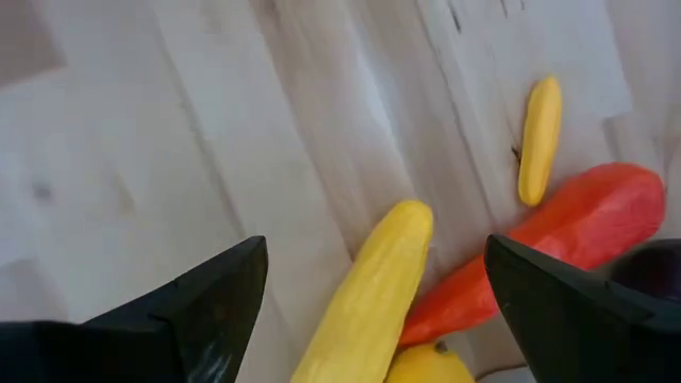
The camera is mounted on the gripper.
Figure out whether the red carrot-shaped toy seen at (553, 239) lies left or right of the hand.
right
What is the fingertip distance to the long yellow toy banana seen at (375, 285)? A rough figure will do.
47 mm
Robot, how far forward along the tool axis is the red carrot-shaped toy seen at (553, 239) from your fingertips? A rough figure will do.
47 mm
